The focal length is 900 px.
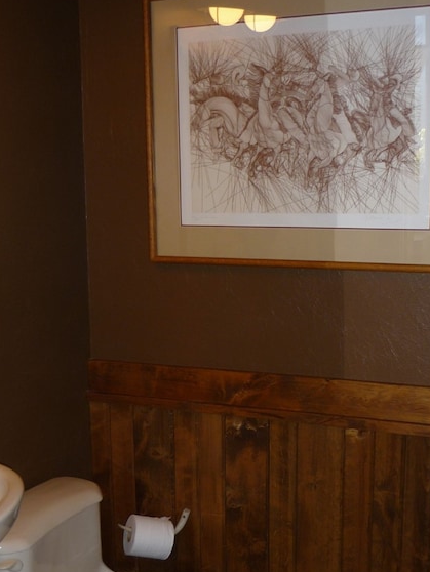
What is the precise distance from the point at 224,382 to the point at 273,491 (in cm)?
36

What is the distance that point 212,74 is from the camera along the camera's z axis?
2.58 m

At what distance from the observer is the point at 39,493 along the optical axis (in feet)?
8.02

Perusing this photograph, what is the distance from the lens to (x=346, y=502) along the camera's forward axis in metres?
2.56

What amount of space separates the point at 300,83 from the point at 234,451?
1080mm

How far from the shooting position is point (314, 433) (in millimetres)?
2581

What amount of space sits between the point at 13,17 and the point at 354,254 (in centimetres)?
113

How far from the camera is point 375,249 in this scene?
2456 millimetres

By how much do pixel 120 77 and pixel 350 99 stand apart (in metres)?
0.71

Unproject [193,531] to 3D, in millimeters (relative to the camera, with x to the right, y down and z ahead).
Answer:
(-67, 770, 2766)

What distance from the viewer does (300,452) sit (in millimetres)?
2603

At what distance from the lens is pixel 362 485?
254cm

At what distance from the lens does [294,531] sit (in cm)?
264

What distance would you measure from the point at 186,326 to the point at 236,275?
0.23 metres

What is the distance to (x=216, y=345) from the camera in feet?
8.78

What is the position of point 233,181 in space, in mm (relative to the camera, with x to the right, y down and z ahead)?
(52, -298, 2597)

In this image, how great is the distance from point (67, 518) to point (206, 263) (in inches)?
32.9

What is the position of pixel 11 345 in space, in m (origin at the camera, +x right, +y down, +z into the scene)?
(-0.57, 0.17, 2.49)
